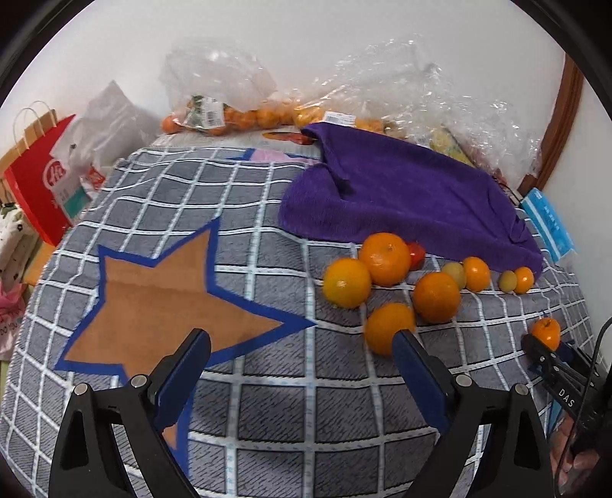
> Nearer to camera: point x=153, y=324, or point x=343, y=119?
Point x=153, y=324.
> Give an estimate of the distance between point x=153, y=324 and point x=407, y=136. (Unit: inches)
About 17.3 inches.
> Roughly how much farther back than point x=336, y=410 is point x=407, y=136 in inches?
About 8.7 inches.
